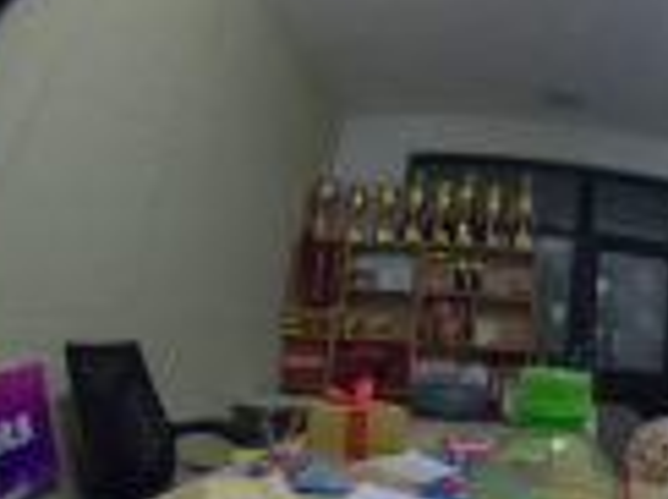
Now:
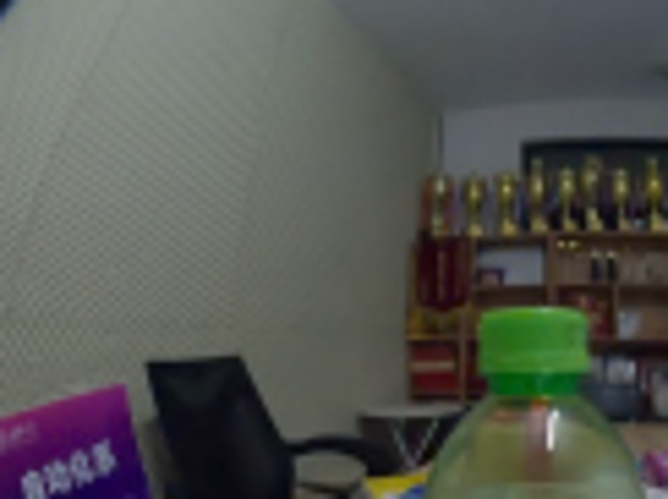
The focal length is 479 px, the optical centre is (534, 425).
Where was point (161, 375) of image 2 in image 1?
[76, 356]
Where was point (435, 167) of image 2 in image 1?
[325, 171]
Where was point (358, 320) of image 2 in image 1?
[239, 314]
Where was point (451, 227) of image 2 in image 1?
[332, 230]
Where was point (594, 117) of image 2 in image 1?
[481, 134]
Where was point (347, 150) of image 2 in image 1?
[249, 152]
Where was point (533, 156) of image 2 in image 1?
[418, 167]
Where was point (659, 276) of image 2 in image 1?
[520, 290]
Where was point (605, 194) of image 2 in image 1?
[478, 209]
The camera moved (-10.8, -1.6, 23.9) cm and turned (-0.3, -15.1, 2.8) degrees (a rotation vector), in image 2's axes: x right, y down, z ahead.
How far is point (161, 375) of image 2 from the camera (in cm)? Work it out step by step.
Same point in image 1: (76, 356)
Lens distortion: too large to triangulate
Depth by eye: about 102.6 cm
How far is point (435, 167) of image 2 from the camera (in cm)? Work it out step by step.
Same point in image 1: (325, 171)
Lens distortion: too large to triangulate
Depth by eye: about 319.1 cm
